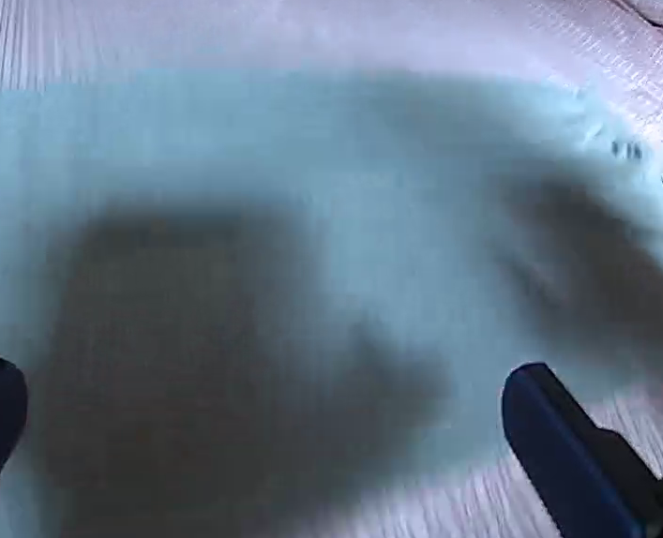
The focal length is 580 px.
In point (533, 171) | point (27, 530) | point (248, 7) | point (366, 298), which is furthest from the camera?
point (248, 7)

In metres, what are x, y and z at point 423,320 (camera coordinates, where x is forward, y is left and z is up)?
(0.285, -0.046, -0.026)

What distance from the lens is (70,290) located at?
242 mm

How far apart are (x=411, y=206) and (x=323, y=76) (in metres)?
0.17

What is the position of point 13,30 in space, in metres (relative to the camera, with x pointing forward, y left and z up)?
(0.403, 0.272, 0.201)

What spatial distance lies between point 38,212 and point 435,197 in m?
0.24

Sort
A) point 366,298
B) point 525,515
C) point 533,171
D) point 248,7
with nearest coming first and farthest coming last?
point 525,515, point 366,298, point 533,171, point 248,7

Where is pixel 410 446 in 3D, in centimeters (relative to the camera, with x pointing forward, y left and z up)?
(23.3, -3.4, -7.5)

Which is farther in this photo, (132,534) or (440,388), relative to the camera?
(440,388)

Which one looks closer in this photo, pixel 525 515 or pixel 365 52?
pixel 525 515

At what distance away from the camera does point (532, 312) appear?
308 millimetres

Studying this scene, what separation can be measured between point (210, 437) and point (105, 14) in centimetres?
42.0

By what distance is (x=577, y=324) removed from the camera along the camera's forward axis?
311mm

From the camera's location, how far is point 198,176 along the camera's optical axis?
1.049 ft

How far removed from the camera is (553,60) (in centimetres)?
63.9

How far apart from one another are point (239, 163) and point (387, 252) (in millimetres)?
106

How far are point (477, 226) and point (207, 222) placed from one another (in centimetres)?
16.8

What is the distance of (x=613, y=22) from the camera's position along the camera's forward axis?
0.85 m

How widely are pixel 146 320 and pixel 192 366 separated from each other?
0.03 m

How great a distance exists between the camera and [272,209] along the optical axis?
0.32 metres

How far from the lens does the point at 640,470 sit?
0.08 metres

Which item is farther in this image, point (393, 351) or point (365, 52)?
point (365, 52)

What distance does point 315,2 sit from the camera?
59.3 centimetres
